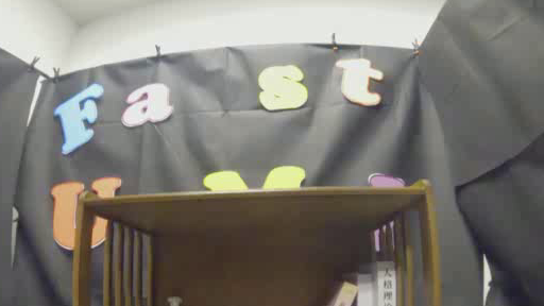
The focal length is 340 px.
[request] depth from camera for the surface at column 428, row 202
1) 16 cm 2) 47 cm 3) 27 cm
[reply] 2) 47 cm
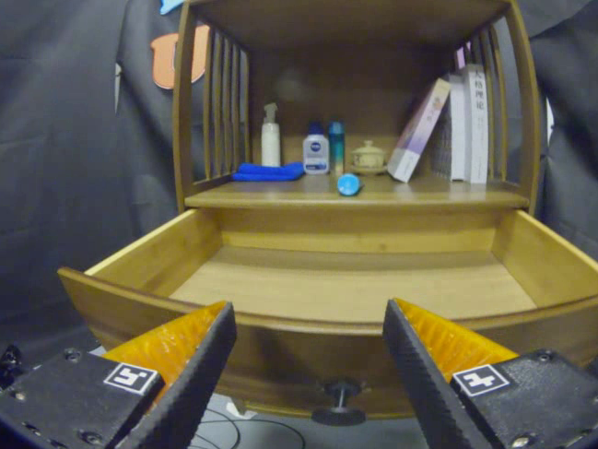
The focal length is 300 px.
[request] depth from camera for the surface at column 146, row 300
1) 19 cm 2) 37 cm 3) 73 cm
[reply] 1) 19 cm
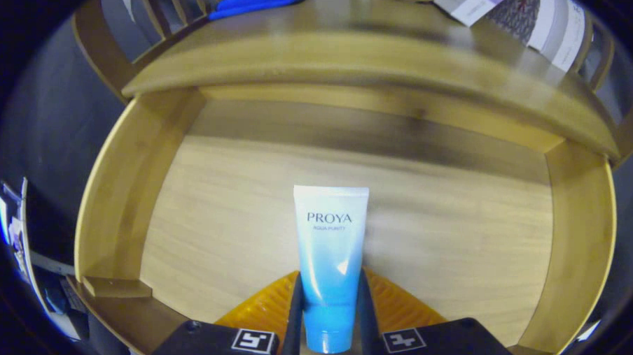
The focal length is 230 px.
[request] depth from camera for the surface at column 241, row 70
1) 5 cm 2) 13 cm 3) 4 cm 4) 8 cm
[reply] 2) 13 cm
